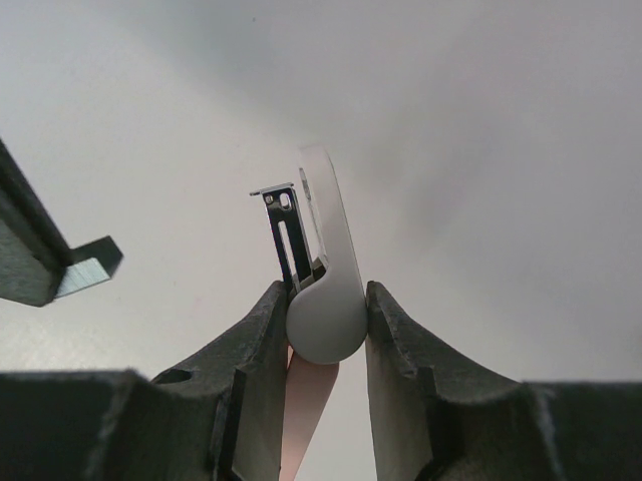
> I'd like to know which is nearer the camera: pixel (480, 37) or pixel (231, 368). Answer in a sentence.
That's pixel (231, 368).
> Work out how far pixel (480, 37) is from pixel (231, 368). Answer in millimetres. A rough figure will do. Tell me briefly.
Just about 264 mm.
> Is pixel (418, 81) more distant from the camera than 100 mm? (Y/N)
Y
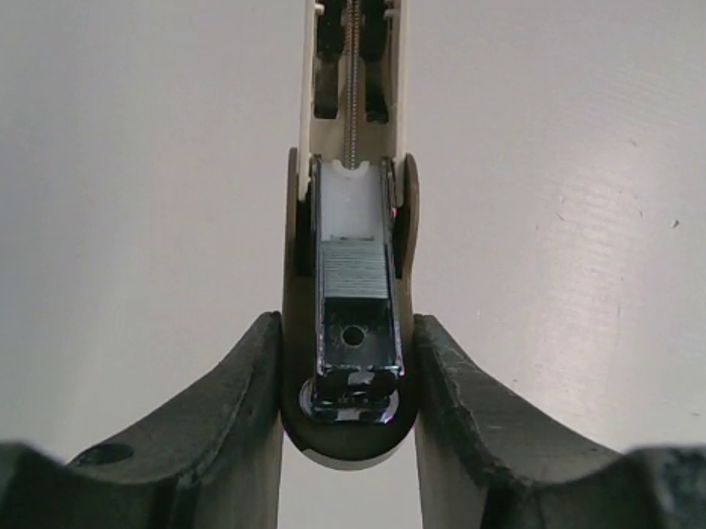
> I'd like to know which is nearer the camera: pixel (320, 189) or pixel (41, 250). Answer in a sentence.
That's pixel (320, 189).
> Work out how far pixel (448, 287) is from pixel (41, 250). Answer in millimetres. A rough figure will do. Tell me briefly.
Just about 185 mm.
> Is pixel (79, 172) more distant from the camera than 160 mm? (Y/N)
Y
